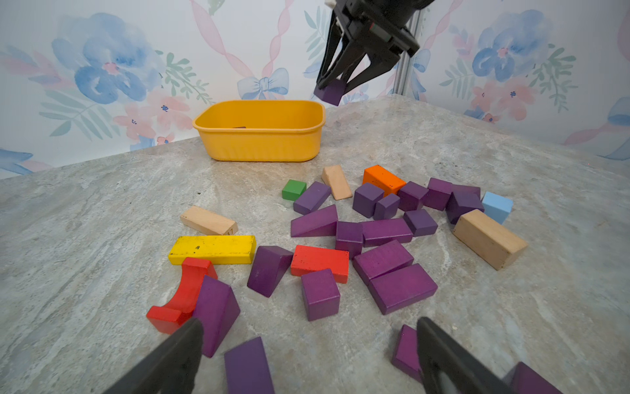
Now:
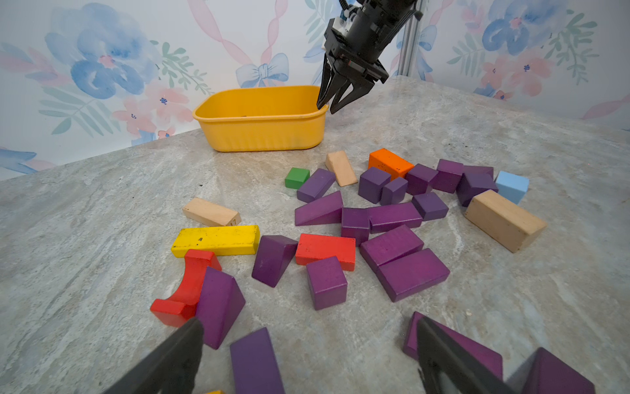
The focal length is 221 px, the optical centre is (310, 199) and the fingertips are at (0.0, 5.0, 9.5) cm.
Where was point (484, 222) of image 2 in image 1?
[470, 239]
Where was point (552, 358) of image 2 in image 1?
[530, 372]
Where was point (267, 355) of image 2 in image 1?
[260, 363]
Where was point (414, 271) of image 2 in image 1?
[404, 285]
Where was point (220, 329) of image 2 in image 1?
[215, 337]
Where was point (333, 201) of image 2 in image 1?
[328, 214]
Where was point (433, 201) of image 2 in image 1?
[423, 218]
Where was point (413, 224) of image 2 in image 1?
[404, 239]
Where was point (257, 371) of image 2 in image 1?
[251, 379]
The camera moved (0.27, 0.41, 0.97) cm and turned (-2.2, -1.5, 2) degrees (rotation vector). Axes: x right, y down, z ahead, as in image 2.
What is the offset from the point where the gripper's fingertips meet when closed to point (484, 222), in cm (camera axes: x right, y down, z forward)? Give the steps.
In image 1: (470, 239)
Lens distortion: small
Without the rotation = (470, 239) rotated by (2.2, 1.5, -2) degrees = (479, 225)
Parallax in x = 479 - 484 = -5 px, too small to triangulate
Estimated depth ≈ 24.7 cm
Right of the camera ≈ 19.4 cm
Down from the camera ≈ 2.3 cm
From the fingertips = (right, down, depth) - fingertips = (19.4, 2.3, 24.7) - (0.0, 5.0, 9.5) = (19.4, -2.7, 15.2) cm
Is that point where the fingertips would close? no
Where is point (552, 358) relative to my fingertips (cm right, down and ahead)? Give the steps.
In image 1: (530, 372)
Lens distortion: small
Without the rotation = (530, 372) rotated by (2.2, 1.5, -2) degrees = (541, 355)
Parallax in x = 541 - 552 = -11 px
Pixels from centre = 541 - 310 = 231 px
Depth = (focal length × move right - pixels from centre × move ahead) / parallax = (221 × 0.27 - 231 × 0.97) / (-11) = (59.67 - 224.07) / (-11) = -164.4 / (-11) = 14.9 cm
Right of the camera ≈ 16.4 cm
Down from the camera ≈ 10.0 cm
From the fingertips = (right, down, depth) - fingertips = (16.4, 10.0, 14.9) - (0.0, 5.0, 9.5) = (16.4, 5.0, 5.4) cm
Is that point where the fingertips would close? no
